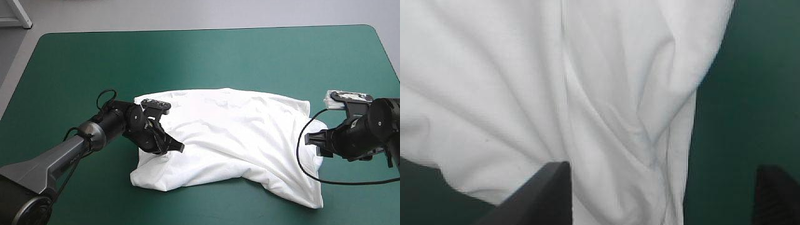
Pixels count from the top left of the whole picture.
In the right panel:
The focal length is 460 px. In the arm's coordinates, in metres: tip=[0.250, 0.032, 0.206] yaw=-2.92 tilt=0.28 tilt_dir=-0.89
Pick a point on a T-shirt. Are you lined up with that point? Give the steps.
T-shirt: pixel (630, 153)
Where the gripper would land: (689, 111)
Gap right in the picture: about -0.025 m
Gap up in the picture: about -0.015 m
Picture right, in the arm's axes = (cos(yaw), sin(yaw)) = (cos(-2.92), sin(-2.92)) = (-0.976, -0.220)
Picture up, in the arm's axes = (-sin(yaw), cos(yaw)) = (0.220, -0.976)
Move = gap right * picture right + gap up * picture up = -0.025 * (-0.976, -0.220) + (-0.015) * (0.220, -0.976) = (0.021, 0.020) m
Target = tip + move = (0.250, 0.032) + (0.021, 0.020) = (0.271, 0.052) m
Length of the move = sqrt(0.021^2 + 0.020^2) = 0.029 m
Lined up (within 0.02 m)? 0.029 >= 0.02, so no
